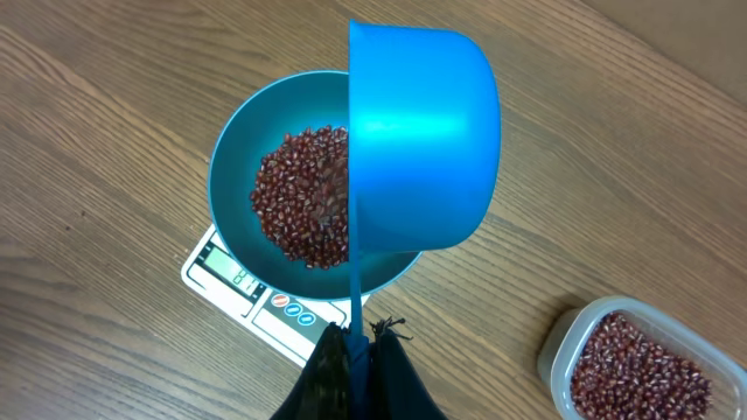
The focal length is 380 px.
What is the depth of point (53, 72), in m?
0.368
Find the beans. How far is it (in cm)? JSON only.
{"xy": [297, 210], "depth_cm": 31.7}
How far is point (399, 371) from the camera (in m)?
0.068
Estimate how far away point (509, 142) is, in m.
0.390
